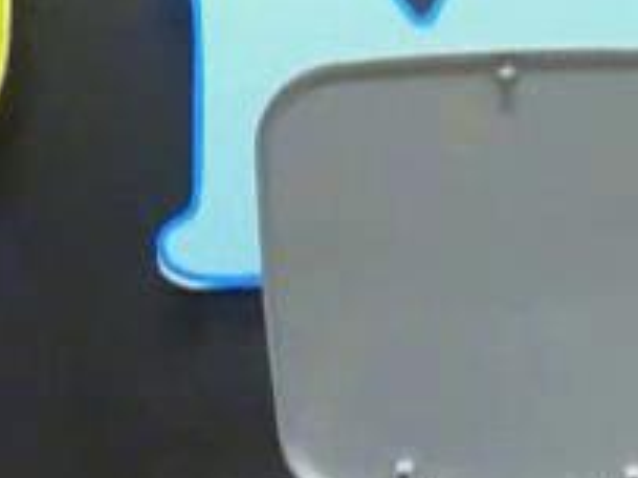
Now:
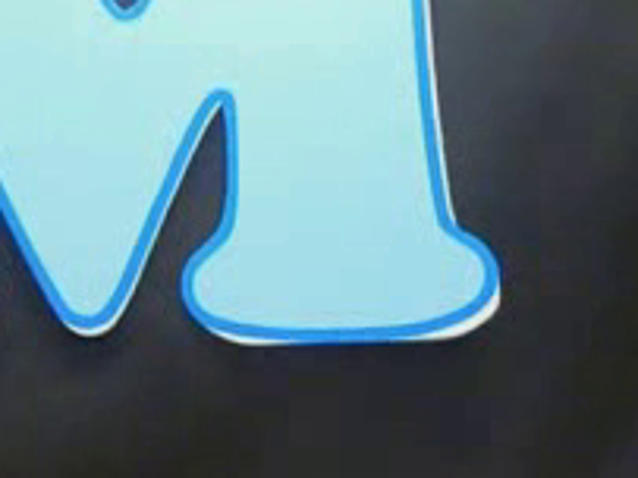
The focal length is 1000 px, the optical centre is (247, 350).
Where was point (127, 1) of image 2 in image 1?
[422, 10]
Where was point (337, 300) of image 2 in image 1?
hidden
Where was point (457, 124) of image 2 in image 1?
out of view
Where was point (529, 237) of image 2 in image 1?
out of view
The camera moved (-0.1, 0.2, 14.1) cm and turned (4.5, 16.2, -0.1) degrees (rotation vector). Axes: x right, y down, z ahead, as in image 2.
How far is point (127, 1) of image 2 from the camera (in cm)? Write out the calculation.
Same point in image 1: (422, 10)
Lens distortion: too large to triangulate
Depth by eye ≈ 43.8 cm
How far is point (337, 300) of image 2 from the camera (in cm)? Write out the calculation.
Same point in image 1: hidden, so can't triangulate
Depth by eye ≈ 44.6 cm
